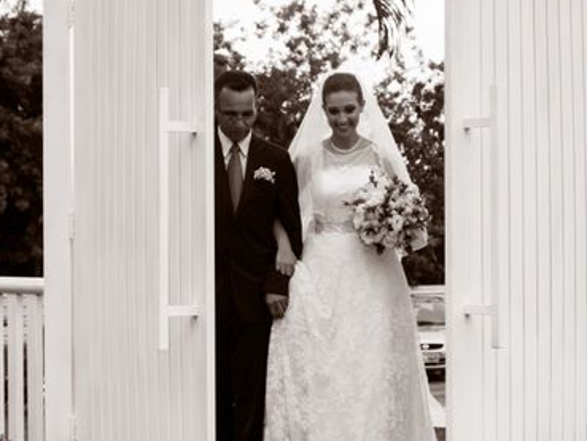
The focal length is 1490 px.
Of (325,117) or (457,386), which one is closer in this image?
(457,386)

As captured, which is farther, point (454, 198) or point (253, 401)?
point (253, 401)

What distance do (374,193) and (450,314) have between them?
1442 mm

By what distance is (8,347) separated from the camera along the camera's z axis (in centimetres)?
801

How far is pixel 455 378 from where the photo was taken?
6.25 meters

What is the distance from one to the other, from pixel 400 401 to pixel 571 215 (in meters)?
1.45

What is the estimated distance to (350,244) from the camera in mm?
7702

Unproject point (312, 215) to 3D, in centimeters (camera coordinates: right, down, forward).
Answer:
(10, -3, 791)

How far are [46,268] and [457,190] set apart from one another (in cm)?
222

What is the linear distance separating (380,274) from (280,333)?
60 centimetres

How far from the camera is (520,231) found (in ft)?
21.8

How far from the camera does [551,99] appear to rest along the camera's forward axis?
6819mm

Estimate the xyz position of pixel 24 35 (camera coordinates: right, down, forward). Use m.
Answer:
(-5.78, -3.97, 32.32)

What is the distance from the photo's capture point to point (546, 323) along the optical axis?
6757 mm

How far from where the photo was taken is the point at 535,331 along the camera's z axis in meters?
6.70

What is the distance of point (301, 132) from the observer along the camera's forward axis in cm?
820

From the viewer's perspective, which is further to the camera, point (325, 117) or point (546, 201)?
point (325, 117)

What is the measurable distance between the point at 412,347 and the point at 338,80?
144 cm

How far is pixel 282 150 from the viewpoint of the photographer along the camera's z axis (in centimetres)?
782

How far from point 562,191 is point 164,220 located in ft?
6.19

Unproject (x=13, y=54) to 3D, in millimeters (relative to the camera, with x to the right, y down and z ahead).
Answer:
(-5814, -3438, 31224)
